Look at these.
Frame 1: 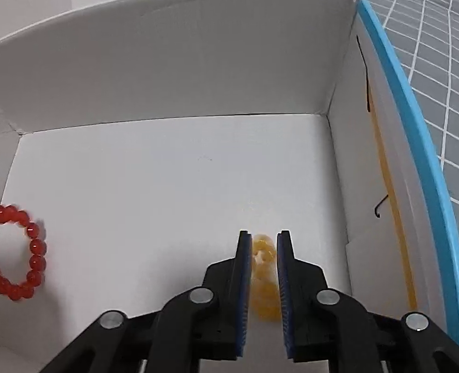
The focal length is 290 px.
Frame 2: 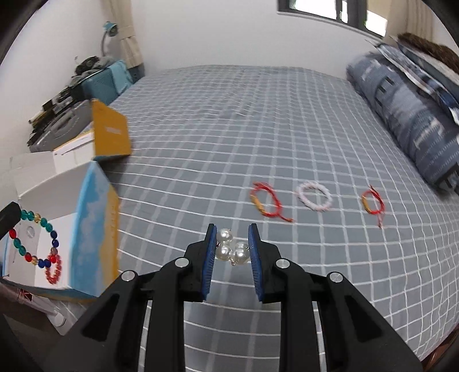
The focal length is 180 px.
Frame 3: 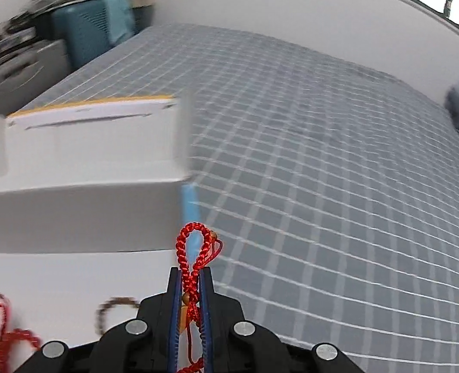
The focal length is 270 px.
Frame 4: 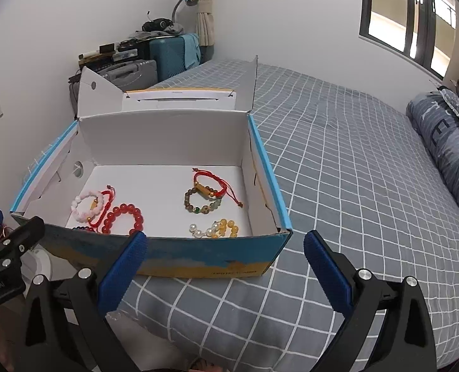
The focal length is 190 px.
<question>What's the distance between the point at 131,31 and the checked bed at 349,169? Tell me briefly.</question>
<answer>approx 132.1 cm</answer>
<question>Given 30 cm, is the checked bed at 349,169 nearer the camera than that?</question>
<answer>no</answer>
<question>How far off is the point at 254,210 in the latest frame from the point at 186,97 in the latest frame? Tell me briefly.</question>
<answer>Around 40.5 cm, point to point.</answer>
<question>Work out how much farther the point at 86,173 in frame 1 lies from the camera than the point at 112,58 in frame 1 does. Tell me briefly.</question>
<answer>I'd say 5.2 cm.</answer>
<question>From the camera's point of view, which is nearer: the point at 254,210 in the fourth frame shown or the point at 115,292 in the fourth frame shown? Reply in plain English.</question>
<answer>The point at 115,292 in the fourth frame shown, it seems.</answer>
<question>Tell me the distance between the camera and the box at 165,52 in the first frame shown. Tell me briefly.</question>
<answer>18.1 cm from the camera.</answer>
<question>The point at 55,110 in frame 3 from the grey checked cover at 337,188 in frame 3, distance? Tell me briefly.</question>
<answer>They're about 54.3 cm apart.</answer>
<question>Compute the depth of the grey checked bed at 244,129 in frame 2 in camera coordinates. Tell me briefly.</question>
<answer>Estimated at 52.0 cm.</answer>
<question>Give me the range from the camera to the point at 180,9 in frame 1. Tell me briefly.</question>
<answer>About 15.0 cm.</answer>
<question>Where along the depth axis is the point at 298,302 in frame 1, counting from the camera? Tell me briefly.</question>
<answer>Around 7.4 cm.</answer>
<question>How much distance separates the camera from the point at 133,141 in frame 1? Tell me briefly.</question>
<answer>Around 24.2 cm.</answer>
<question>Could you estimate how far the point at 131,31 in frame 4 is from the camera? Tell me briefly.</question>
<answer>About 78.7 cm from the camera.</answer>
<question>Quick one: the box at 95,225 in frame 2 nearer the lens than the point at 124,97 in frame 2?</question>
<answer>yes</answer>
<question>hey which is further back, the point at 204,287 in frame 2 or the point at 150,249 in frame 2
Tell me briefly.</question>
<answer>The point at 150,249 in frame 2, I'd say.</answer>
